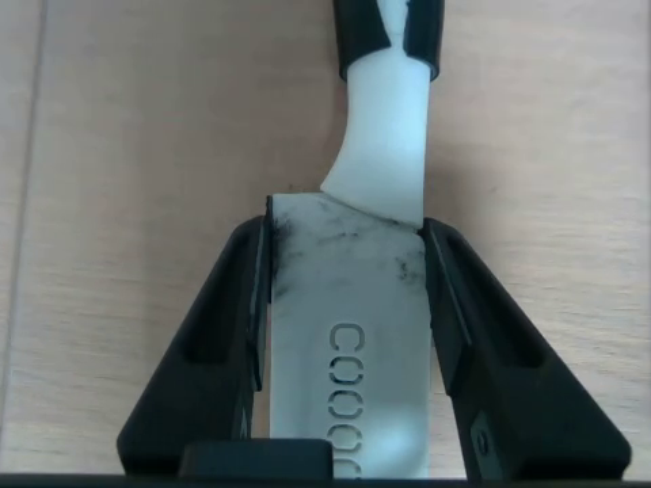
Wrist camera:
Give the depth of the spot at (602, 351) relative to the camera. Roughly is fine. 16 centimetres
At what distance from the camera does the spot at (487, 25) appear? Roughly is fine. 16 centimetres
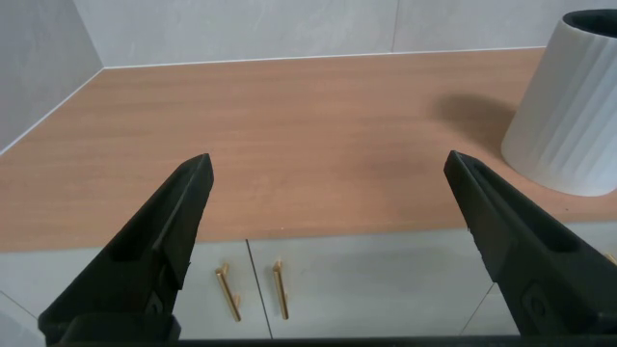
Give the depth of the holder at (565, 106) relative to the camera. Roughly is fine. 39 centimetres
At what distance from the camera does the spot at (307, 126) appear? Roughly is fine. 59 centimetres
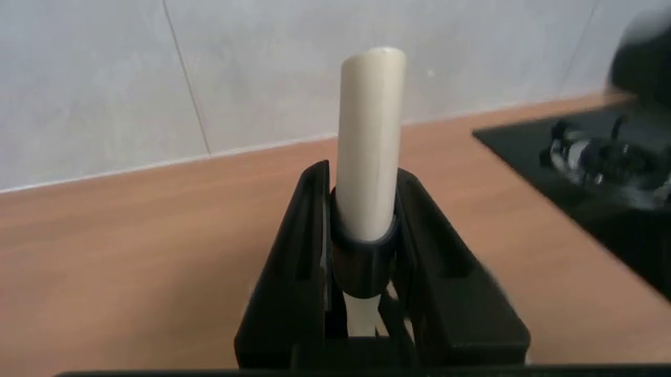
Give the depth of the spot at (438, 157) relative to the camera. Roughly is fine. 65 centimetres
At what distance from the camera does the spot at (267, 217) appear? Roughly is fine. 51 centimetres
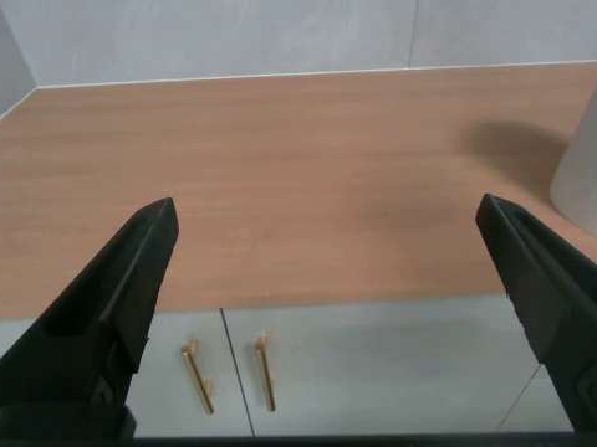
Give the depth of the spot at (172, 104) relative to the camera. Roughly is fine. 76 centimetres
At what distance from the camera does the spot at (469, 255) appear? Roughly is fine. 44 centimetres
